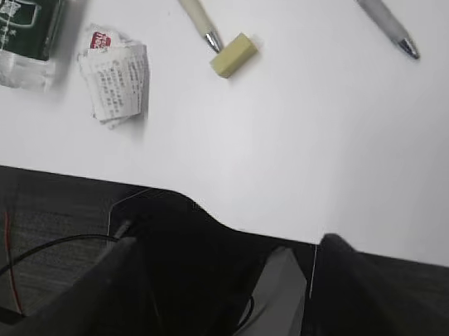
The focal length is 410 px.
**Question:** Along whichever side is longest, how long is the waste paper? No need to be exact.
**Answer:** 3 in.

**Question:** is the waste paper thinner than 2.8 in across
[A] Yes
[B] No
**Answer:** [A]

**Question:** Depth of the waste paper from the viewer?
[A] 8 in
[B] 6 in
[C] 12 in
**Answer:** [C]

